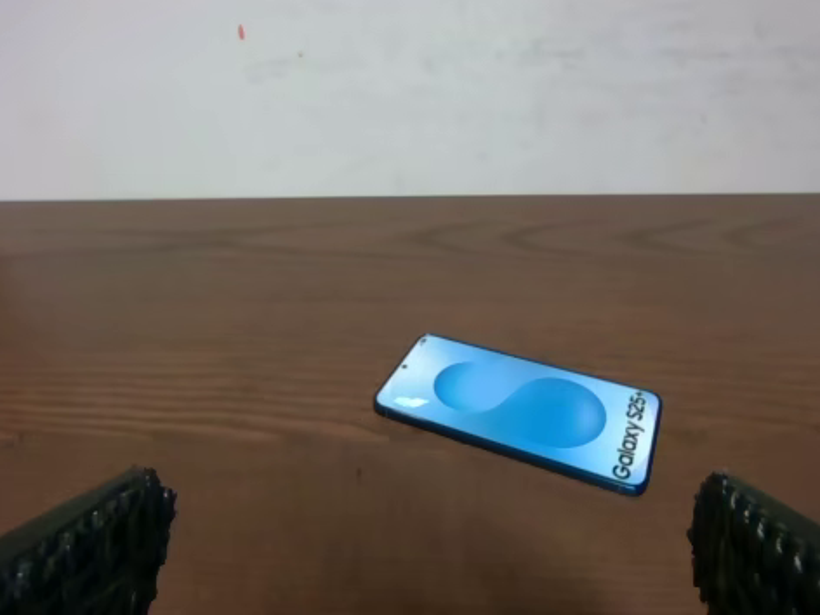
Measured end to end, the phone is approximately 6.2 inches.
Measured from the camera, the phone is 12.4 inches away.
